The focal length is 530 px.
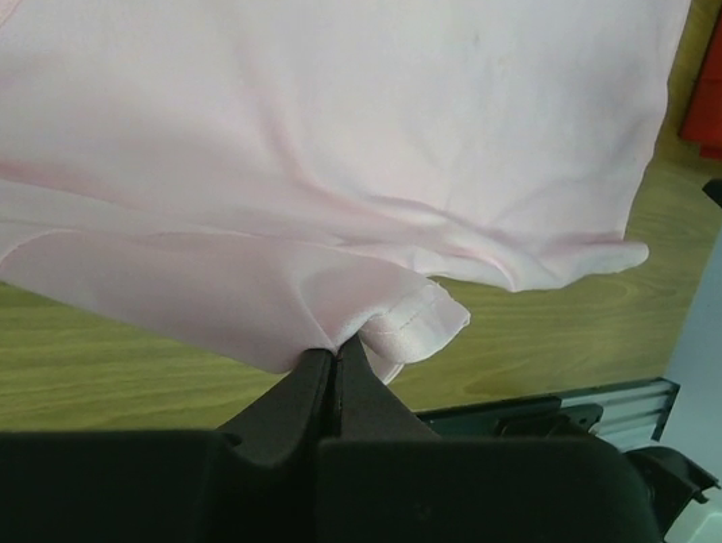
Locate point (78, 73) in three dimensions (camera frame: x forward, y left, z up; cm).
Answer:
(21.7, 11.7, 8.2)

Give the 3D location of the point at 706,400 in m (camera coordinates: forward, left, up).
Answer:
(0.728, -0.481, -0.179)

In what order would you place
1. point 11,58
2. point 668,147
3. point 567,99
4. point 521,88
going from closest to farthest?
point 11,58 < point 521,88 < point 567,99 < point 668,147

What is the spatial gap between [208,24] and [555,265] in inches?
13.30

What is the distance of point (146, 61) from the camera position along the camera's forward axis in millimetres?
231

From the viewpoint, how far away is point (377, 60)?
0.981 feet

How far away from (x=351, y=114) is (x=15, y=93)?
0.532 ft

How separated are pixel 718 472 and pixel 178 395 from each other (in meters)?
0.752

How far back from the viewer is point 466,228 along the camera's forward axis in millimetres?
382

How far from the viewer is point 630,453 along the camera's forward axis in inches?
19.39

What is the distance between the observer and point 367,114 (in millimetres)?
307

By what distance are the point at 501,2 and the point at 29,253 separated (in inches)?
12.10

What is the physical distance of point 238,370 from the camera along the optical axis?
1.029ft

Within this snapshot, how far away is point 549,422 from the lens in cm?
55.3

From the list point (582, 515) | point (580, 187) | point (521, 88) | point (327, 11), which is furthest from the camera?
point (580, 187)

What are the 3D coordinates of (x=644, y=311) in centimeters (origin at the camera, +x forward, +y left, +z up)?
(62.7, -33.8, -4.8)

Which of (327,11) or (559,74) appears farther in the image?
(559,74)

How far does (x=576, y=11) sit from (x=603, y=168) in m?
0.143

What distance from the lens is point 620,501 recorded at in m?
0.031

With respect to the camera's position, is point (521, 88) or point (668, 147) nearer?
point (521, 88)

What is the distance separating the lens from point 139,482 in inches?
1.25

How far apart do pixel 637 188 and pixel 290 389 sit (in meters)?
0.526

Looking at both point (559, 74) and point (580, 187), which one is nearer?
point (559, 74)
